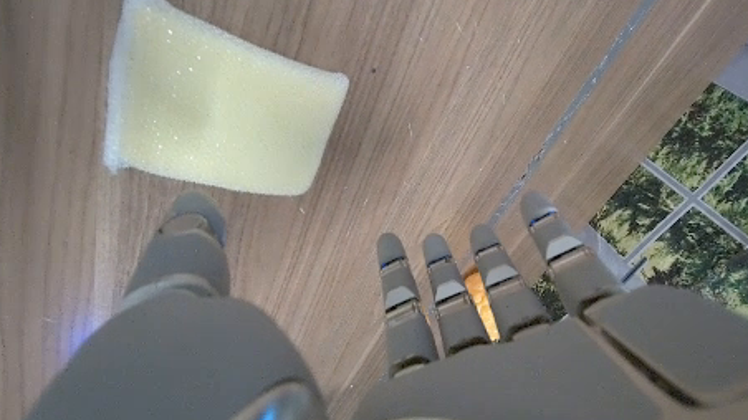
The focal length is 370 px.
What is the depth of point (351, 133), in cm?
24.7
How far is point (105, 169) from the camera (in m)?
0.186
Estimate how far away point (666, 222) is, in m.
0.521
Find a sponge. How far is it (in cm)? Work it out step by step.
Pixel: (222, 116)
Endpoints: (183, 181), (238, 38)
Size in the image = √((238 - 183)² + (181 - 38)²) = 153 px
True size ≈ 7.7 cm
Depth = focal length × true size / size in the image = 370 × 7.7 / 153 = 18.6 cm
